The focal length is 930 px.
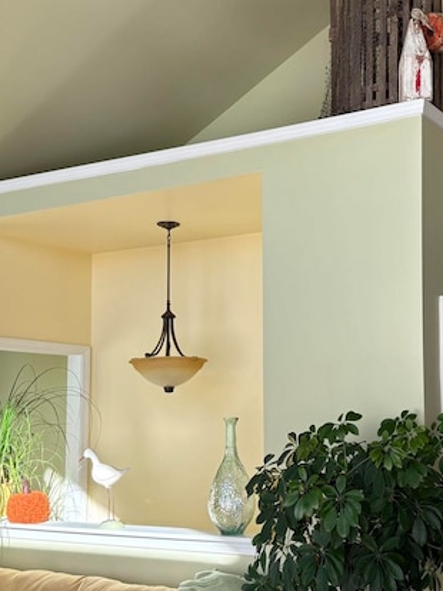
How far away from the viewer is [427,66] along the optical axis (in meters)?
3.42

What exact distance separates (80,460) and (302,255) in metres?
2.40

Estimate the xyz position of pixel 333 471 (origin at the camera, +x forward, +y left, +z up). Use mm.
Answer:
(2846, -349, -547)

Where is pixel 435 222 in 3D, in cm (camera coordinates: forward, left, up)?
(340, -79, 27)

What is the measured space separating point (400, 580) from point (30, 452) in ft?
8.43

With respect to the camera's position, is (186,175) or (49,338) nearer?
(186,175)

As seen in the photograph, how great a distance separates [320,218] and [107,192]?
1148mm

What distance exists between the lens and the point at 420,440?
9.44 feet

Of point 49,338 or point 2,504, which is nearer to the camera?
point 2,504

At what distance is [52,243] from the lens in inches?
207

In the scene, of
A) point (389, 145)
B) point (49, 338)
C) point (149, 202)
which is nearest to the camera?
point (389, 145)

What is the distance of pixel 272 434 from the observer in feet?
11.7

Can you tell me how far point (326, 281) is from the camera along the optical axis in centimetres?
351

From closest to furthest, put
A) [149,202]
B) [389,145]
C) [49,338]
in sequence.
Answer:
1. [389,145]
2. [149,202]
3. [49,338]

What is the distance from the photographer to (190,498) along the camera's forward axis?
5138 mm

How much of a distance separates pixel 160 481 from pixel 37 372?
36.2 inches

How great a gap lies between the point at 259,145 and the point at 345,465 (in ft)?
4.85

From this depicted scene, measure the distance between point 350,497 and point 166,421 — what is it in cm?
268

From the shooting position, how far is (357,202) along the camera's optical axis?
3461 millimetres

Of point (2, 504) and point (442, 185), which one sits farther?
point (2, 504)

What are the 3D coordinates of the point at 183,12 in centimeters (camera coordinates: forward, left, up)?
(433, 17, 130)

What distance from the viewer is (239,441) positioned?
5021 mm

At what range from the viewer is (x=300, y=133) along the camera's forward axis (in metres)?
3.63
